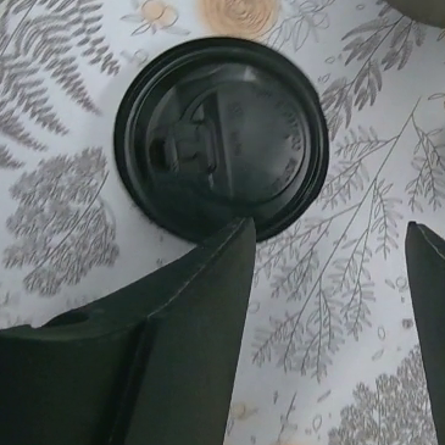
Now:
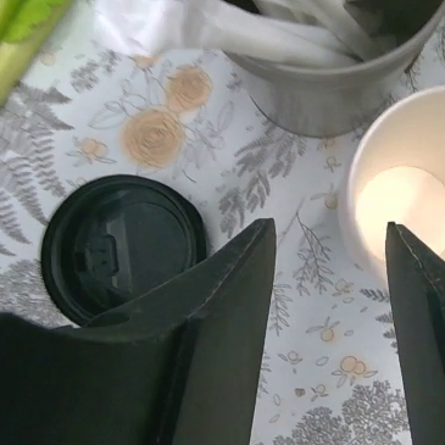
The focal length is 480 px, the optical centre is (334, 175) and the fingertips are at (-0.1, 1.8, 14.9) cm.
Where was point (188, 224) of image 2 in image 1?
[302, 112]
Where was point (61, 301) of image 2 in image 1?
[140, 203]
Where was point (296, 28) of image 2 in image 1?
out of view
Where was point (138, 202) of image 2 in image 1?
[237, 81]
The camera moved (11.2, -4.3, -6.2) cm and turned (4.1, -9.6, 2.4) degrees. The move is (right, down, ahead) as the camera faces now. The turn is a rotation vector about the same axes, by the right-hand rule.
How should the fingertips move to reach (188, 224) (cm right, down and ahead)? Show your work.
Same point in image 1: (302, 112)
Lens distortion: small
Without the rotation = (302, 112) rotated by (-4.1, 9.6, -2.4) degrees = (381, 146)
Shift in x = 381 - 188 = 193 px
Pixels from centre = 381 - 334 = 47 px
Depth = (focal length * move right - pixels from centre * move ahead) / shift = (480 * 11.2 - 47 * (-6.2)) / 193 = (5376 - (-291.4)) / 193 = 5667.4 / 193 = 29.4 cm
Right of the camera = (x - centre x) * depth / focal length = (188 - 334) * 29.4 / 480 = -8.9 cm
Down from the camera = (y - centre y) * depth / focal length = (224 - 175) * 29.4 / 480 = 3.0 cm
From the fingertips = (right, down, depth) - fingertips = (-8.9, 3.0, 29.4) - (-0.1, 1.8, 14.9) = (-8.8, 1.2, 14.5) cm
Would the fingertips close on that exact spot? no
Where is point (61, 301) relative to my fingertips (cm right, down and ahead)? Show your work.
Same point in image 1: (140, 203)
Lens distortion: small
Without the rotation = (140, 203) rotated by (-4.1, 9.6, -2.4) degrees = (229, 242)
Shift in x = 229 - 61 = 168 px
Pixels from centre = 229 - 334 = -105 px
Depth = (focal length * move right - pixels from centre * move ahead) / shift = (480 * 11.2 - (-105) * (-6.2)) / 168 = (5376 - 651) / 168 = 4725 / 168 = 28.1 cm
Right of the camera ≈ -16.1 cm
Down from the camera ≈ 7.5 cm
From the fingertips = (right, down, depth) - fingertips = (-16.1, 7.5, 28.1) - (-0.1, 1.8, 14.9) = (-16.0, 5.7, 13.2) cm
Would the fingertips close on that exact spot? no
